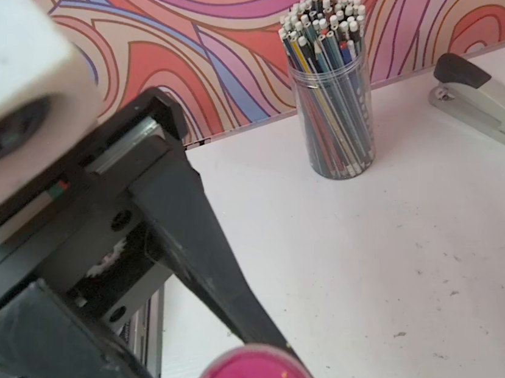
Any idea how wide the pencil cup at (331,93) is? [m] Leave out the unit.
0.08
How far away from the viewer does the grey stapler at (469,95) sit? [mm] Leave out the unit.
488
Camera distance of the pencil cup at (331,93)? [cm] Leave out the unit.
43
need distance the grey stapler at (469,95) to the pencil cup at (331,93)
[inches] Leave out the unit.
7
